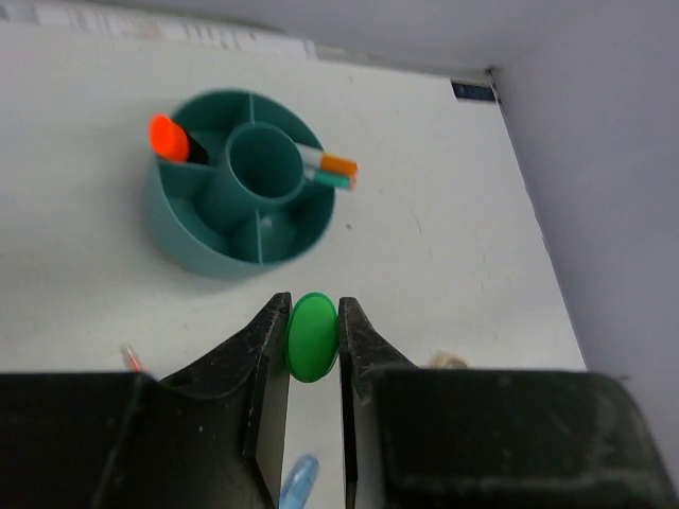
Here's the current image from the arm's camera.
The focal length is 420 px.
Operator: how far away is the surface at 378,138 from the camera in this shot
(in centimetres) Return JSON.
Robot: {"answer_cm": 54.4}
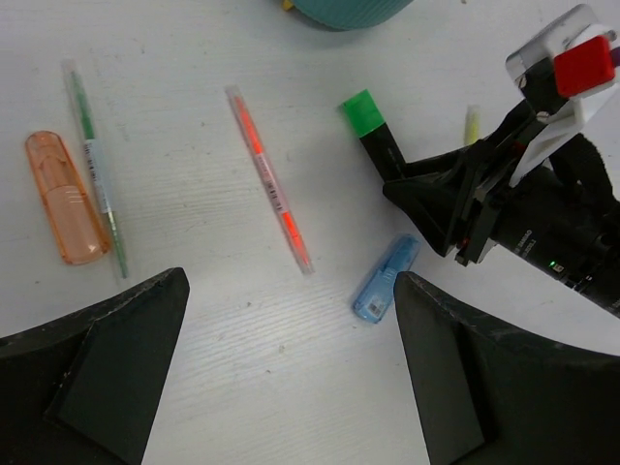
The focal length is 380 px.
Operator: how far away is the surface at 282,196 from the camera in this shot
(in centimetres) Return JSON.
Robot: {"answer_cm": 29.6}
